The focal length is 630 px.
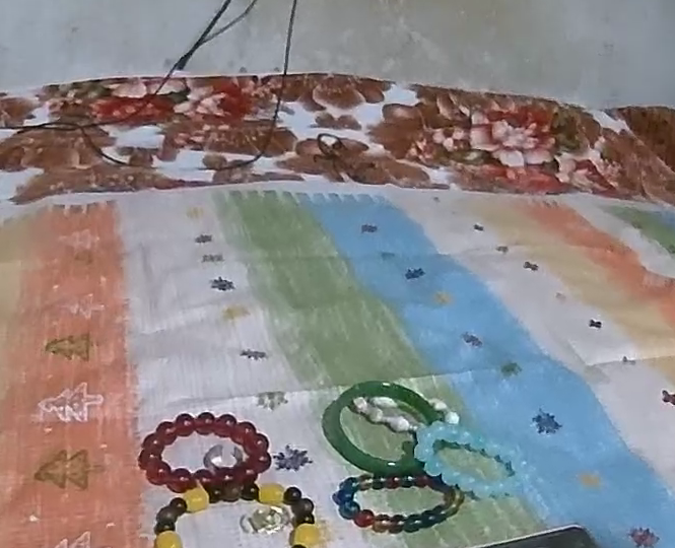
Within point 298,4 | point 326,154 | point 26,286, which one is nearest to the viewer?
point 26,286

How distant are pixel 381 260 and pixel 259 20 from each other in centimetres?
69.1

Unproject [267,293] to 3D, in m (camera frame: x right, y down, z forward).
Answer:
(-0.062, 0.017, 0.552)

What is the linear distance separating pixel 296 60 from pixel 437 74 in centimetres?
29.5

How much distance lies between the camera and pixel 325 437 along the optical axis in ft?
1.261

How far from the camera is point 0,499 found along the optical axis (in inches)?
11.43

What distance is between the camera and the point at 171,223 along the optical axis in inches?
26.42

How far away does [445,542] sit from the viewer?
0.319 m

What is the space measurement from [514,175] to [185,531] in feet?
2.922

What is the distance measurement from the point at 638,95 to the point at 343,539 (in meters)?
1.443

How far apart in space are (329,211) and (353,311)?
9.36 inches

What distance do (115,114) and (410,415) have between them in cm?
82.2

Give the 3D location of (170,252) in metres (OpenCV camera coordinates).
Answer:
(-0.165, -0.024, 0.607)

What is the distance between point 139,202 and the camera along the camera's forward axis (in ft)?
2.367

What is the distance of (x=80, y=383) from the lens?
0.399m

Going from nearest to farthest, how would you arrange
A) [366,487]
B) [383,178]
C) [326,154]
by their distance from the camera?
[366,487]
[383,178]
[326,154]

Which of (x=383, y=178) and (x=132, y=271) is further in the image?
(x=383, y=178)

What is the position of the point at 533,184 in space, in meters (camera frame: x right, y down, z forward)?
(0.333, -0.158, 1.018)

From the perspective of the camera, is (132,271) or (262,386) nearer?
(262,386)

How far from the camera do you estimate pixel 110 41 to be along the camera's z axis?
105.9cm

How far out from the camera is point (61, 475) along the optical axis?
31.6 cm

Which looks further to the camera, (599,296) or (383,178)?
(383,178)

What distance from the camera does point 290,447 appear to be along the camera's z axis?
0.373m
